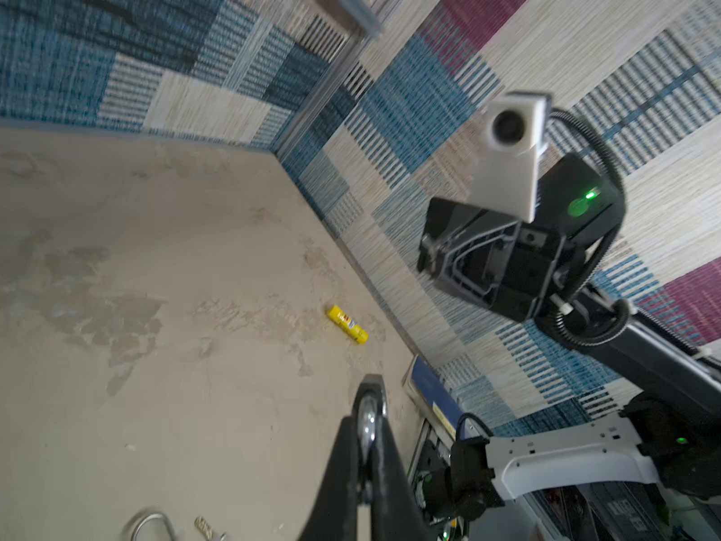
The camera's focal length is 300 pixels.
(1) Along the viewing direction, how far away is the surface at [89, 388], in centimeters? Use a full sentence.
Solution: Along the camera's viewing axis, the surface at [89, 388] is 30.9 centimeters out.
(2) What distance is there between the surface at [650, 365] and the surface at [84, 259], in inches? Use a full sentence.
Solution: The actual distance between the surface at [650, 365] and the surface at [84, 259] is close to 24.5 inches.
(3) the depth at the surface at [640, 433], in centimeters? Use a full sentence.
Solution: The distance between the lens and the surface at [640, 433] is 36.4 centimeters.
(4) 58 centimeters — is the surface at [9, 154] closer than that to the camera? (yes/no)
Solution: Yes
